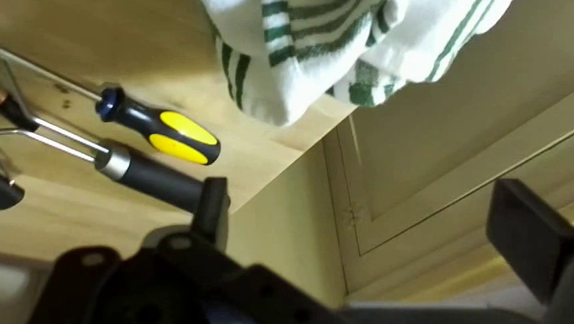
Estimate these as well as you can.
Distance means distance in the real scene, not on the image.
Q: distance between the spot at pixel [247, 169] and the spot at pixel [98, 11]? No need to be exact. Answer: 18 cm.
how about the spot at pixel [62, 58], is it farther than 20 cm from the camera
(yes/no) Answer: Yes.
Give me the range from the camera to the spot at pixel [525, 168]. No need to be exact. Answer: 64 cm.
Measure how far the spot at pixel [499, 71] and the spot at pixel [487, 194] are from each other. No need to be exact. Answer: 18 cm.
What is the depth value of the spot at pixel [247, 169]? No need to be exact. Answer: 41 cm.
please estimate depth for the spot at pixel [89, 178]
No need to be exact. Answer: 40 cm.
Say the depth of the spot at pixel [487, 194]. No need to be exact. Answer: 68 cm.
